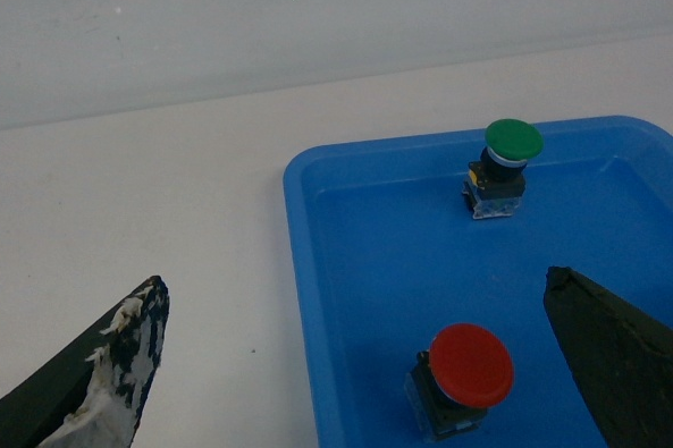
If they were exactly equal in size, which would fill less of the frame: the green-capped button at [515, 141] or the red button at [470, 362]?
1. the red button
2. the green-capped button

2. the green-capped button

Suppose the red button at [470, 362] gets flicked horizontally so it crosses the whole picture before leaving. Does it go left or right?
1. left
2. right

1. left

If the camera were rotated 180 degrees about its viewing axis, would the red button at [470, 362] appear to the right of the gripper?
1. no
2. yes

1. no

